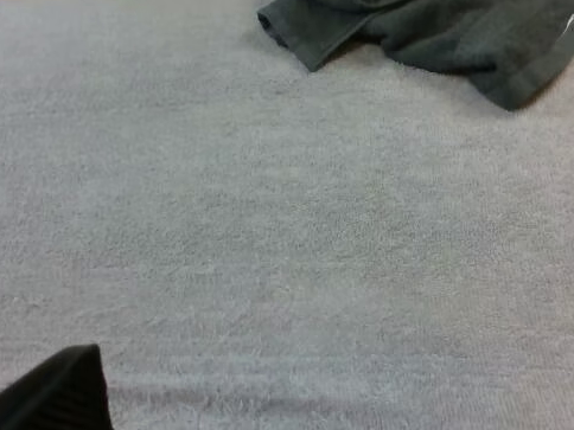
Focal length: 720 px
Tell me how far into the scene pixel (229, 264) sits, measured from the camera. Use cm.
43.7 centimetres.
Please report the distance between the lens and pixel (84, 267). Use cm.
45.9 centimetres.
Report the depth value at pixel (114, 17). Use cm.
67.7 centimetres.
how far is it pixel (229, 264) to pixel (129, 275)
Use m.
0.063 metres.
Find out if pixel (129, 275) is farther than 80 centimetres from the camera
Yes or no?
No.
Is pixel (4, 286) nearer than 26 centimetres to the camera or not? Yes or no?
No.
